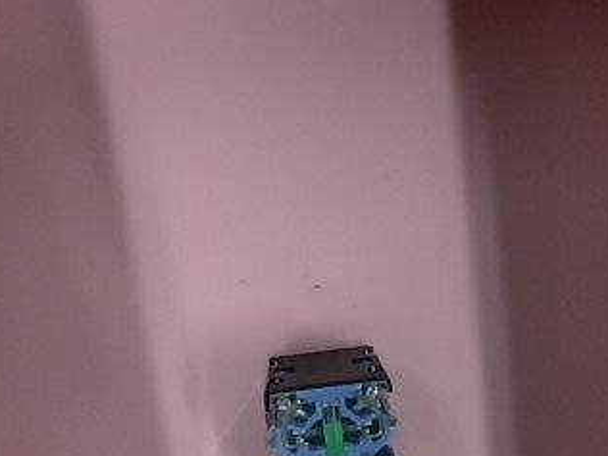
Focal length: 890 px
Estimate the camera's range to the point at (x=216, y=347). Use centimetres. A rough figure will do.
26 centimetres
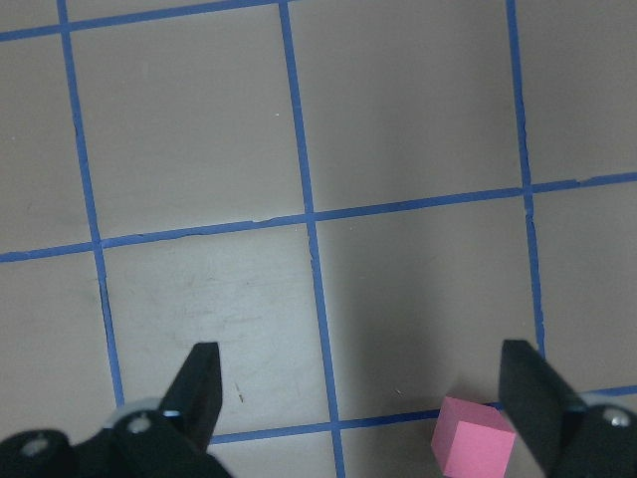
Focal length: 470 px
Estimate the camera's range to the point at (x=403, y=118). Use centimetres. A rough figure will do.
50 centimetres
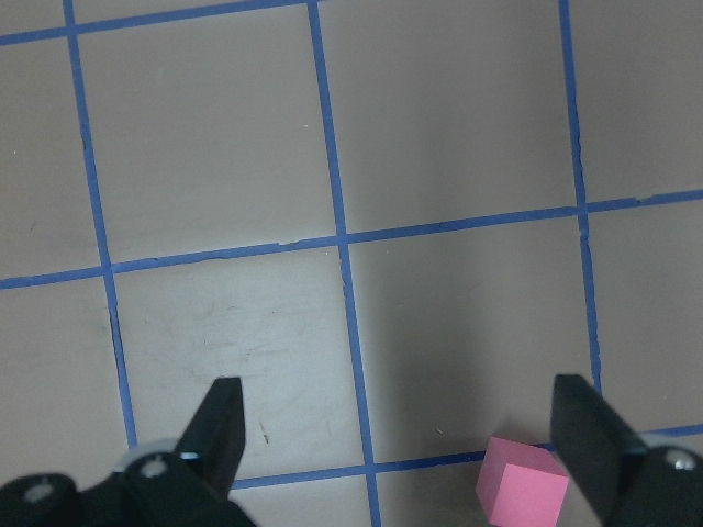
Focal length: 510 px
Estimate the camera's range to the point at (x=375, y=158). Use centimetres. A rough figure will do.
50 centimetres
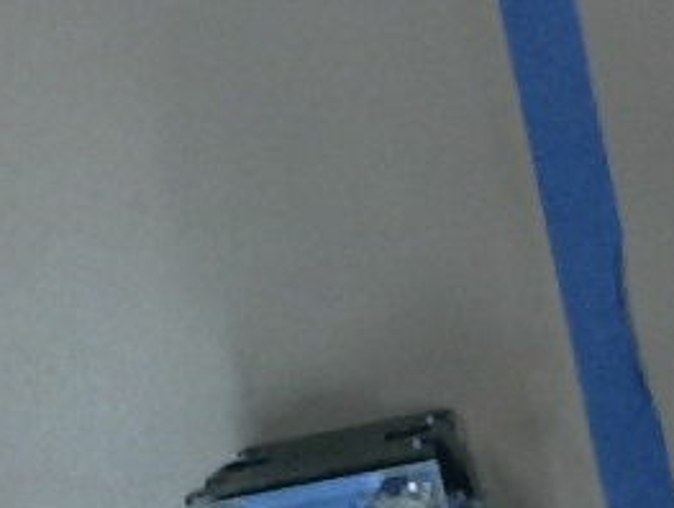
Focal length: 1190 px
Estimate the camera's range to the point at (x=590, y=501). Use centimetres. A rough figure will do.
17 centimetres
